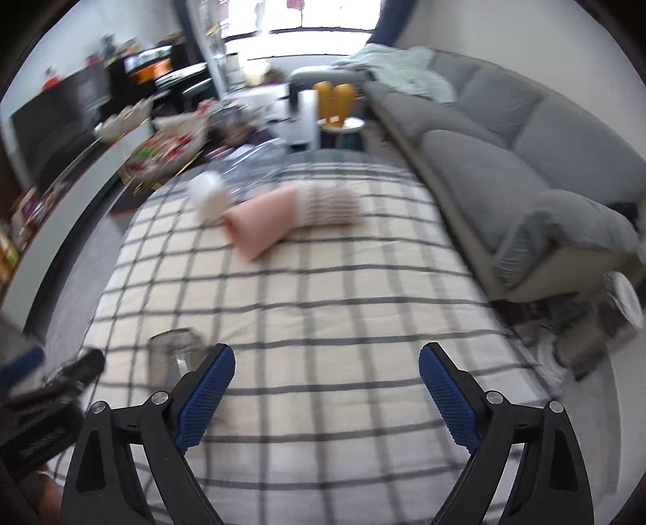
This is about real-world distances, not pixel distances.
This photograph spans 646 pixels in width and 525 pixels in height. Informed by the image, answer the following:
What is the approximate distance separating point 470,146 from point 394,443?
1.059 meters

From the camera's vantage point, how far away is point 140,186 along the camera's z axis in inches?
23.59

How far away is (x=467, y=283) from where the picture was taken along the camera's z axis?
30.9 cm

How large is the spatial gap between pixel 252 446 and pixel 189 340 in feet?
0.462

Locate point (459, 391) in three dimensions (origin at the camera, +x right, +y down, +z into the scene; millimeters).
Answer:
(47, 40, 73)

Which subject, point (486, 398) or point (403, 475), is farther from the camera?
point (403, 475)

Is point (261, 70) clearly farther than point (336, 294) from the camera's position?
Yes

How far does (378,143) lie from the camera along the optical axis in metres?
1.603

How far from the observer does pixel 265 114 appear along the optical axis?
0.954 metres

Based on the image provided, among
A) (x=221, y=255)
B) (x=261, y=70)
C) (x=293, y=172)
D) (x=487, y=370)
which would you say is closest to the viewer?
(x=487, y=370)

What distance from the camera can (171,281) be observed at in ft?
0.989

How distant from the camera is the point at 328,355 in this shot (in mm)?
253

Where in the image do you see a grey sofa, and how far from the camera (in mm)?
(504,133), 988 mm

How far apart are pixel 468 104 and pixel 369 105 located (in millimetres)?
935

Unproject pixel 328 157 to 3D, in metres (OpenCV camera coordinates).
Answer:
(0.003, -0.254, 0.486)

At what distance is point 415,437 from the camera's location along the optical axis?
19.5 centimetres

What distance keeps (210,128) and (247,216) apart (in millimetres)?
726

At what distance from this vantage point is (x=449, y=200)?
845mm
